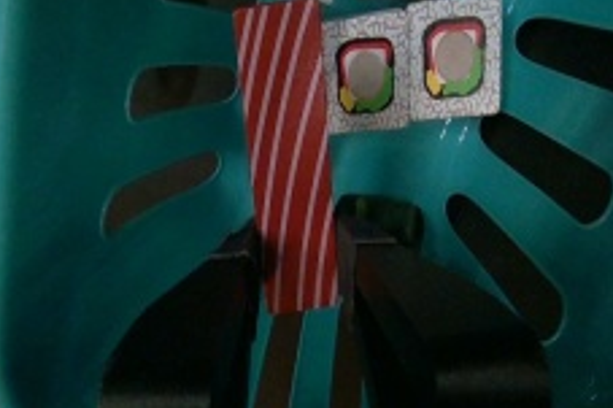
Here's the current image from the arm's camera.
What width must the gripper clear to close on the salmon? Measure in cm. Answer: about 2.3 centimetres
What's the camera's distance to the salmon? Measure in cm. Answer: about 12.6 centimetres
